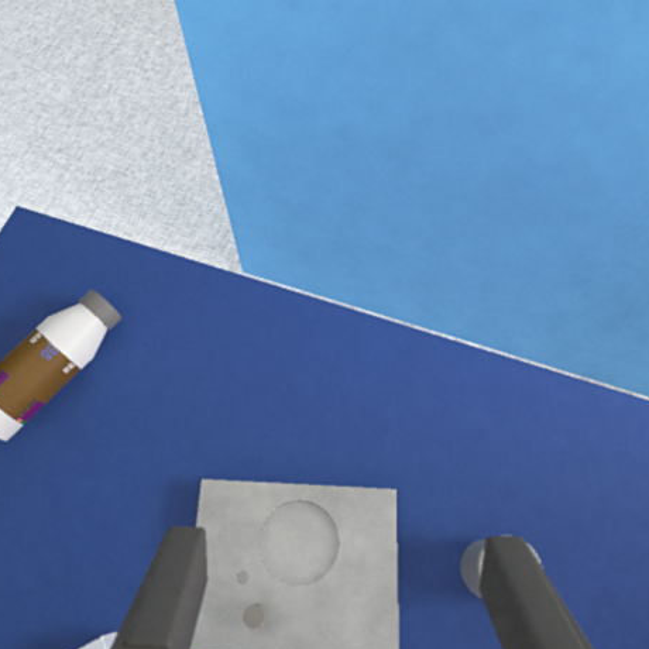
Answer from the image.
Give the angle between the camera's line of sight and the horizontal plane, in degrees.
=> Around 66 degrees
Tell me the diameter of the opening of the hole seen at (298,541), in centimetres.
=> Around 5 cm
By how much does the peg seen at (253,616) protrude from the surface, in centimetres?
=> Around 2 cm
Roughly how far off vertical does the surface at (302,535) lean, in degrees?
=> Around 90 degrees
